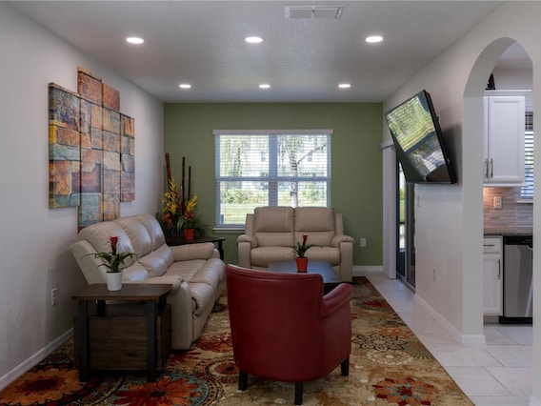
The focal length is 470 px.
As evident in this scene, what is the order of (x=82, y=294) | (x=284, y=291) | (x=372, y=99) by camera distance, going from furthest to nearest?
(x=372, y=99), (x=82, y=294), (x=284, y=291)

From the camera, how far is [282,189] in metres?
7.01

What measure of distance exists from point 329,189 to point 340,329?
419 cm

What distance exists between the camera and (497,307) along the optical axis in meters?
4.20

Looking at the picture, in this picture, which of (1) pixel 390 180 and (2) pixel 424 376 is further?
(1) pixel 390 180

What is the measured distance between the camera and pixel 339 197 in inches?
273

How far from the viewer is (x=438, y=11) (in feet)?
10.5

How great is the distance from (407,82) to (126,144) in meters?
3.23

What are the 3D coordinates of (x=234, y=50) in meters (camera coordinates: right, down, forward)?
(-0.31, -1.34, 4.16)

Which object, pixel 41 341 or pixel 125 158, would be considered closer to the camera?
pixel 41 341

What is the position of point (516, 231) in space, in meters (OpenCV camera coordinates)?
(2.24, 0.26, 4.26)

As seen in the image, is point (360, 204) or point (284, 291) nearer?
point (284, 291)

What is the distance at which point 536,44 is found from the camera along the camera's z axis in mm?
2637

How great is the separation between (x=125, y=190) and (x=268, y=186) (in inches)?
96.5

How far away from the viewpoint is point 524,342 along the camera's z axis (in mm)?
3797

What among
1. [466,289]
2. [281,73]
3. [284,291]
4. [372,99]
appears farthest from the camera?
[372,99]

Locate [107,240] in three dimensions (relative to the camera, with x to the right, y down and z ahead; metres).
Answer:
(-1.25, 0.29, 3.66)

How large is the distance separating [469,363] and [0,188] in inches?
133

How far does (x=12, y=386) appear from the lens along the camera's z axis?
9.95 feet

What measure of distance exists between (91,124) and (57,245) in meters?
1.15

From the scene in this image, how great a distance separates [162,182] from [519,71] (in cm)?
468

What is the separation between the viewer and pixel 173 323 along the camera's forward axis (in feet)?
11.8

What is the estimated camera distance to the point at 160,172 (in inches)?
264
